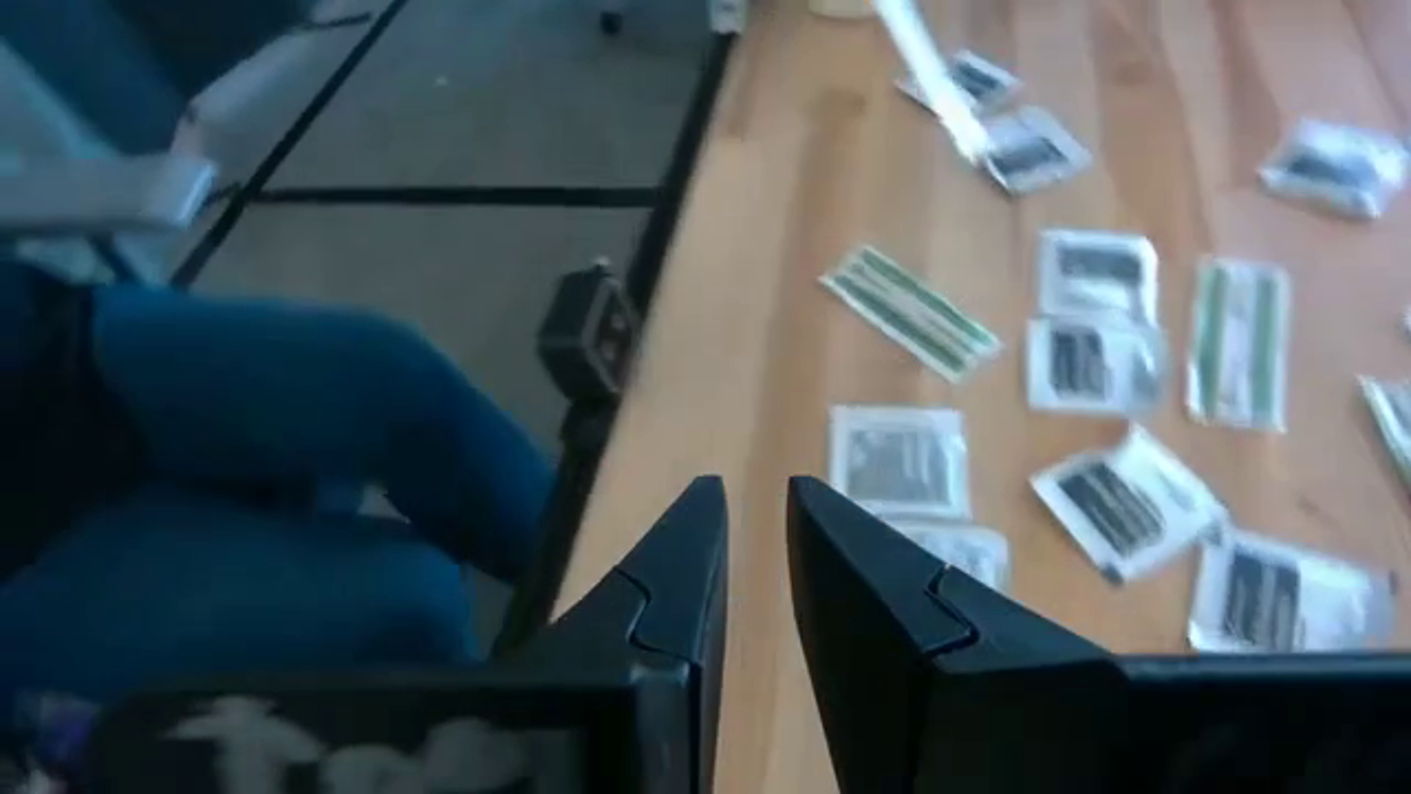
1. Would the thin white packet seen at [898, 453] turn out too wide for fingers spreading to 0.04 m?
Yes.
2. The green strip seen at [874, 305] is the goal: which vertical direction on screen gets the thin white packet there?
Up.
